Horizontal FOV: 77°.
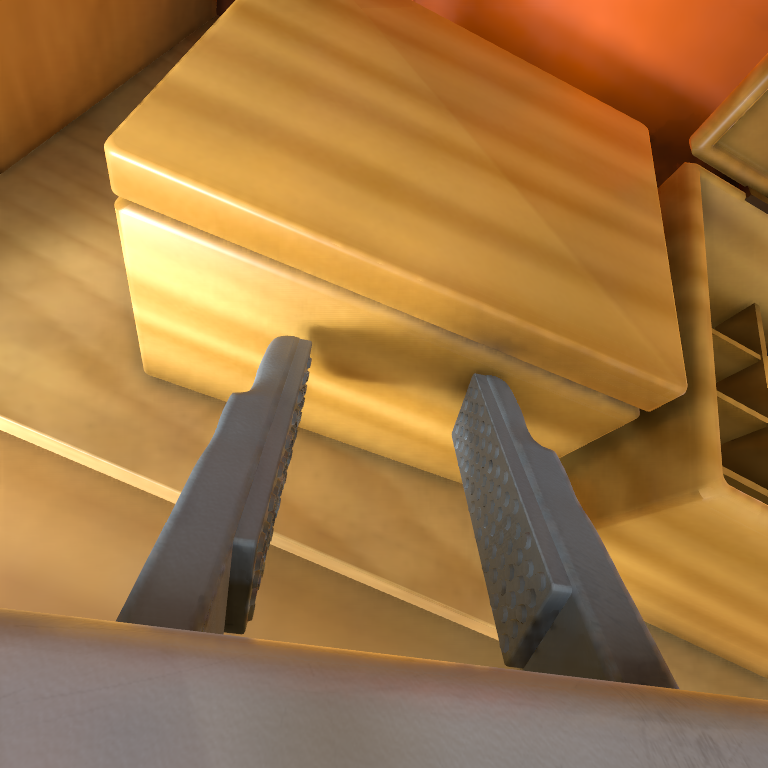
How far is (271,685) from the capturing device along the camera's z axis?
41mm

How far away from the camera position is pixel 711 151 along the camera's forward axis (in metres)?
0.202

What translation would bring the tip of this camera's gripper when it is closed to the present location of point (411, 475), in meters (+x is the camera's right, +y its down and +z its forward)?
(0.011, 0.041, 0.053)

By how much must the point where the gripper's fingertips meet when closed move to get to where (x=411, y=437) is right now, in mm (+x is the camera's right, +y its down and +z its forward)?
(10, 23, 32)

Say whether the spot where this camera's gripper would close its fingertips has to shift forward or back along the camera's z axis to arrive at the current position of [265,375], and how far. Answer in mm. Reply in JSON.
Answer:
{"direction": "back", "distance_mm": 38}

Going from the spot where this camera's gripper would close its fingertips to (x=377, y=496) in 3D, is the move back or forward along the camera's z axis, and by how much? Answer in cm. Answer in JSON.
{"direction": "forward", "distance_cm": 4.4}

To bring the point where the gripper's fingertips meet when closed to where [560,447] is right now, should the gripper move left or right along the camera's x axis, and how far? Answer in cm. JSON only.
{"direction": "right", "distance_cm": 5.9}

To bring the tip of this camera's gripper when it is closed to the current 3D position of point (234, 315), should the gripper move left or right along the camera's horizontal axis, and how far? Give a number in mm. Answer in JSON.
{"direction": "left", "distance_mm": 43}

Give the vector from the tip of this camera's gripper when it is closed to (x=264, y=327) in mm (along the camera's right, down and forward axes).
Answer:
(-35, -13, -7)

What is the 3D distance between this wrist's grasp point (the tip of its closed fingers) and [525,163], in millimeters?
78

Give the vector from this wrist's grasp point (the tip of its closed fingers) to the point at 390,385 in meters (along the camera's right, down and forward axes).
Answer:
(0.002, 0.004, 0.005)

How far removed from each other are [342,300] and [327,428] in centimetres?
7.5

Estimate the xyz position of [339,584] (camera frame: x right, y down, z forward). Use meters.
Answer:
(-0.024, 0.107, 0.256)

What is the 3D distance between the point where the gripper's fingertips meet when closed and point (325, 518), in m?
0.067

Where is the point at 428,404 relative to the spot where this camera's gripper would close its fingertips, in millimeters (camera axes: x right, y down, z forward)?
(14, 10, 10)

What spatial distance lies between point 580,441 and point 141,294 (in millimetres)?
141

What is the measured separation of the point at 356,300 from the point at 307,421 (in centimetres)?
7.5

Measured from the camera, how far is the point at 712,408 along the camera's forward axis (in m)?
0.133

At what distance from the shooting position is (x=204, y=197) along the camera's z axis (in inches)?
4.09

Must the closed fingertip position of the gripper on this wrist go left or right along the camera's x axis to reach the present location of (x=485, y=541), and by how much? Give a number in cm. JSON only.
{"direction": "right", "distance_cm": 2.1}
